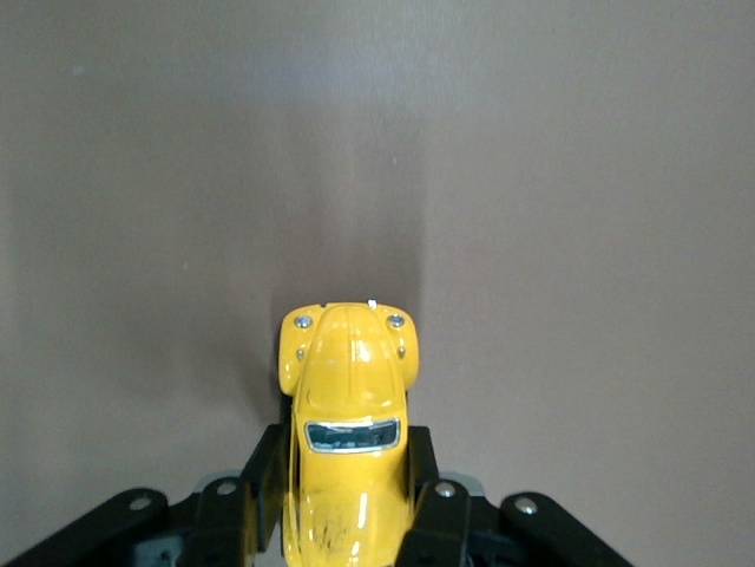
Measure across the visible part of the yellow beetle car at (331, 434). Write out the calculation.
Real size ≈ 3.7 cm
Edges: (291, 434), (407, 434)
Apparent size = 407 - 291 = 116 px
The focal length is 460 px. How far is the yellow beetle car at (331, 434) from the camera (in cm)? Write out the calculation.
Distance from the camera = focal length × real size / apparent size = 460 × 3.7 / 116 = 14.7 cm
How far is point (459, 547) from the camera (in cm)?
8.9
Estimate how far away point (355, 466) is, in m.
0.137
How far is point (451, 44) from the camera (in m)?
0.160
